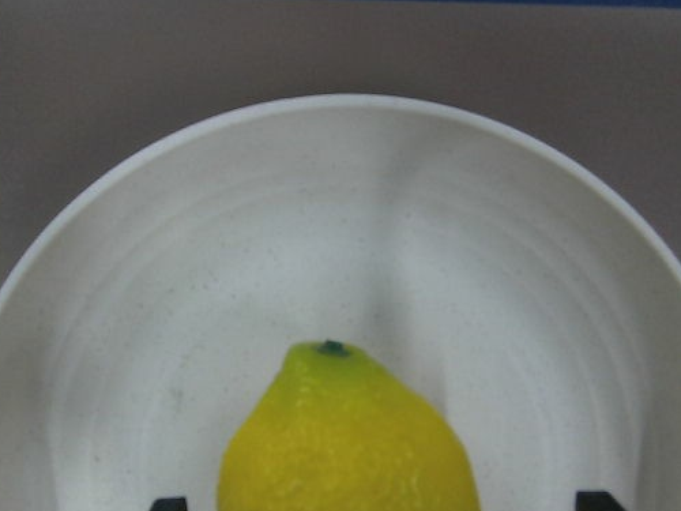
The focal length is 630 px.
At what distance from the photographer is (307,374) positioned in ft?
0.438

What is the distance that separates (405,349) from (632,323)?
2.34 inches

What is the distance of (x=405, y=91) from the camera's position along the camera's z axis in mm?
175

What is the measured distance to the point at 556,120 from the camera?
17.6 cm

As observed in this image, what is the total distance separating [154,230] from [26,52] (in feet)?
0.204

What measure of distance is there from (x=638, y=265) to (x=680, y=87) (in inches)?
2.17

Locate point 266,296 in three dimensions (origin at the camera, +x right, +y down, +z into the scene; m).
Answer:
(-0.020, 0.011, 0.172)

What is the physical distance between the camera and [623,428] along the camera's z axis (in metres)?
0.172

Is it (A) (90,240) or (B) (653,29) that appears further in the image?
(B) (653,29)

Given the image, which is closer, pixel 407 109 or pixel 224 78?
pixel 407 109

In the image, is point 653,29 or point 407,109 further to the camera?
point 653,29

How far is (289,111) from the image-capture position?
5.97 inches

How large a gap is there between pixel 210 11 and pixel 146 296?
0.079 meters

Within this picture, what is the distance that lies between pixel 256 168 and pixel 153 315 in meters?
0.049

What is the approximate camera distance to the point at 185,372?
17.1cm

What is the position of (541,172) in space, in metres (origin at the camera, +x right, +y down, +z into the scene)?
(0.049, -0.020, 0.158)

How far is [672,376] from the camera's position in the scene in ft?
0.535

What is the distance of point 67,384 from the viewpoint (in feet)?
0.545

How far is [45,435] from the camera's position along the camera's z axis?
0.165 metres

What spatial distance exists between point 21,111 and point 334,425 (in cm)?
12.4

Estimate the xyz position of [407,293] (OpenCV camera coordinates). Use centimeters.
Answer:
(1.8, 1.0, 17.3)
